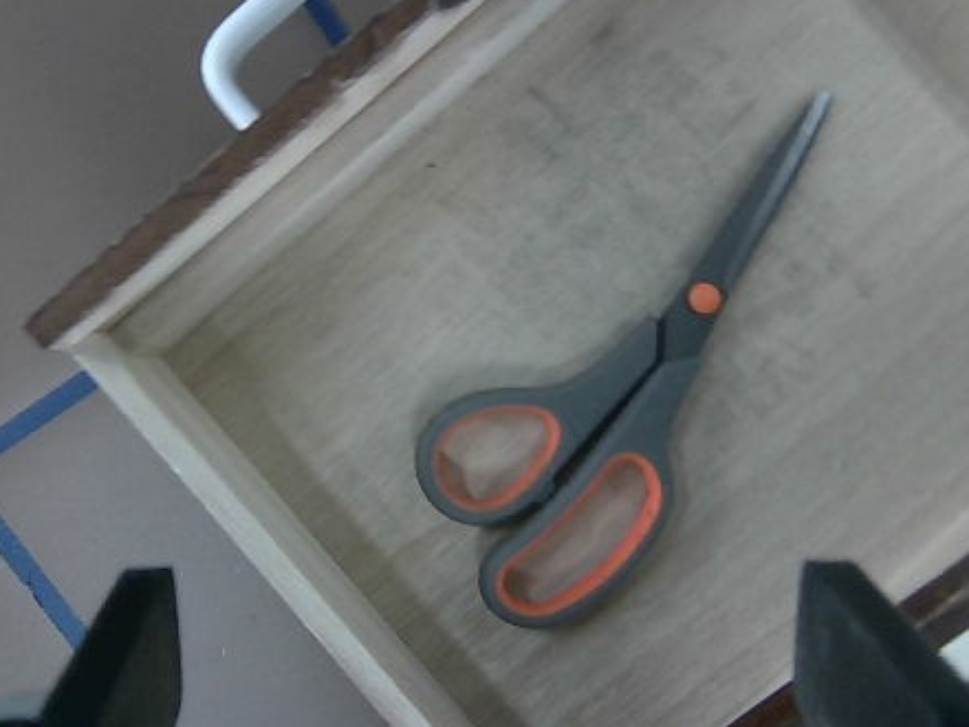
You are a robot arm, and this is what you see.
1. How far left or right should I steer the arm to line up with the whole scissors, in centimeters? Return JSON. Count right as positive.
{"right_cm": 3.6}
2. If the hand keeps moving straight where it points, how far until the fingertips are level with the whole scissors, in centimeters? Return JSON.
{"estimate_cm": 16.1}
